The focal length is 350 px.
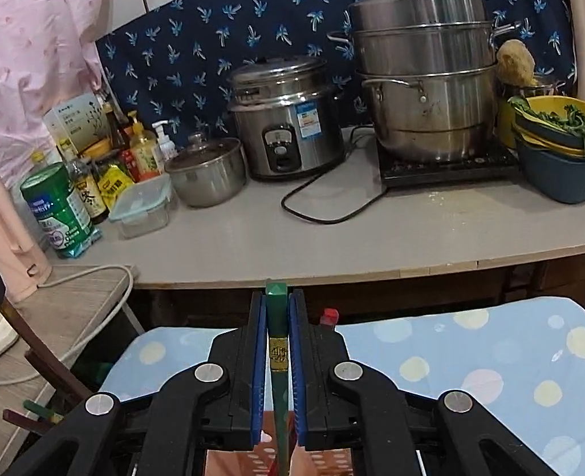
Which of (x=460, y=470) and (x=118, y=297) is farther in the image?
(x=118, y=297)

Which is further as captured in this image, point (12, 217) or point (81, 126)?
point (81, 126)

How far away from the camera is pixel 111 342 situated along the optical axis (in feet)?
1.979

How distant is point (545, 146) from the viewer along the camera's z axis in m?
0.460

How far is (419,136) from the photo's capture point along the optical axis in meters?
0.593

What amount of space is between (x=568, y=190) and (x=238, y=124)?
692 millimetres

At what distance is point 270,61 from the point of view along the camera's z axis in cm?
72.6

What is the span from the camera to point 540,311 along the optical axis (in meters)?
0.375

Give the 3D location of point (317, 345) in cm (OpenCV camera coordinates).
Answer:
(0.7, 3.0, 9.5)

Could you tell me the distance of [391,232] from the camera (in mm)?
556

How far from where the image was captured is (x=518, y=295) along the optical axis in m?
0.627

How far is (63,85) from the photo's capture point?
84.2 centimetres

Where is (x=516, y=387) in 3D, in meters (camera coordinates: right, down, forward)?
(0.245, 0.167, 0.304)

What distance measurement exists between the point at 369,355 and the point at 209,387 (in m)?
0.367

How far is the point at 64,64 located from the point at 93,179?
39.1 cm

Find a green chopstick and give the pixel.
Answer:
(278, 381)

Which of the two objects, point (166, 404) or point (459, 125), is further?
point (459, 125)

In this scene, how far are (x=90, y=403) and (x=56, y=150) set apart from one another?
3.521 ft
